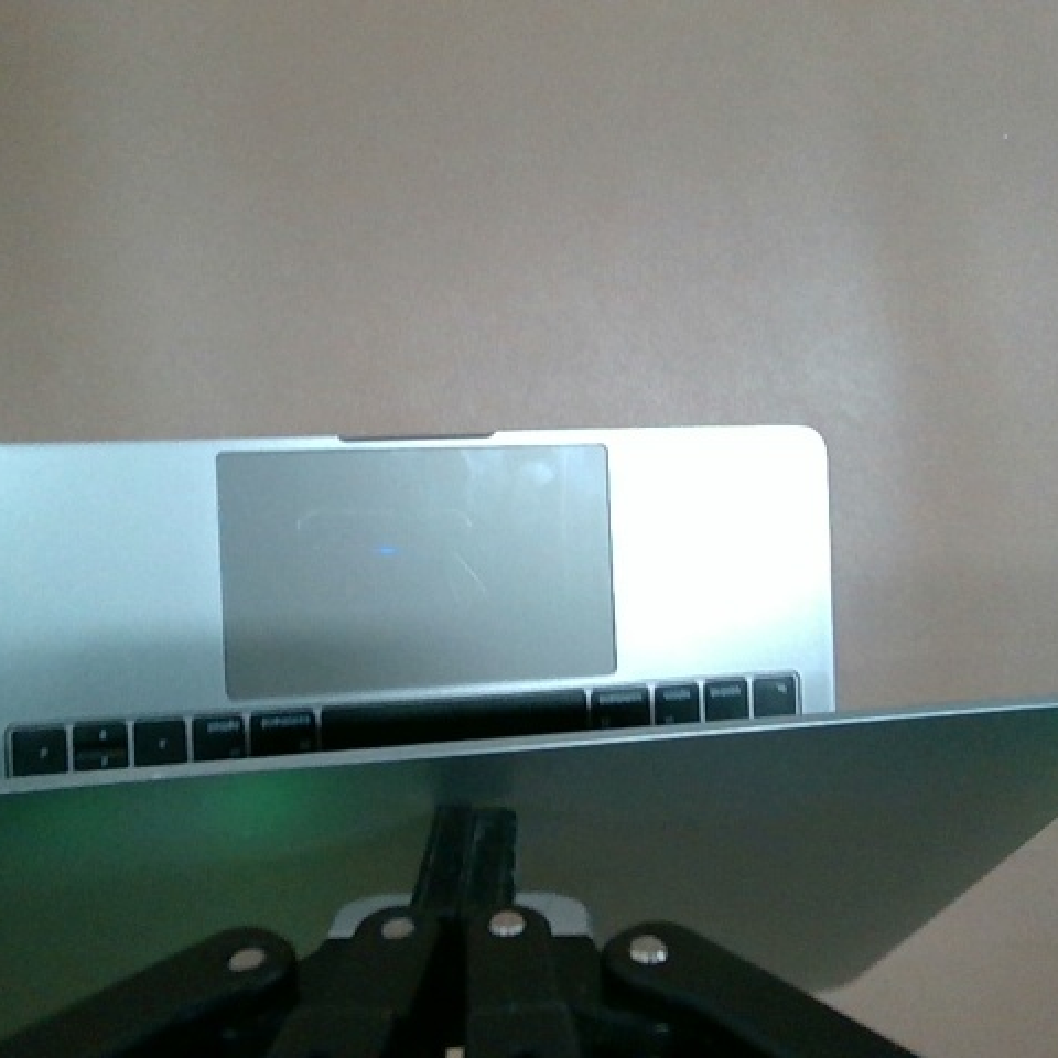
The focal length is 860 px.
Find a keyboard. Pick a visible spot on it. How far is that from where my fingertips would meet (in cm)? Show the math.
Where the fingertips would meet: pixel (475, 861), depth ≈ 16.4 cm
Keyboard: pixel (104, 743), depth ≈ 28.0 cm
Forward = object depth − fingertip depth = 28.0 − 16.4 = 11.6 cm
Right of the fingertips ≈ -12.9 cm
Down from the fingertips ≈ 0.5 cm
Distance = √(forward² + right² + down²) = √(11.6² + (-12.9)² + 0.5²) = 17.4 cm
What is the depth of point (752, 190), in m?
0.324
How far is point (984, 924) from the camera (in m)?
0.336
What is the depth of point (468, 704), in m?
0.299
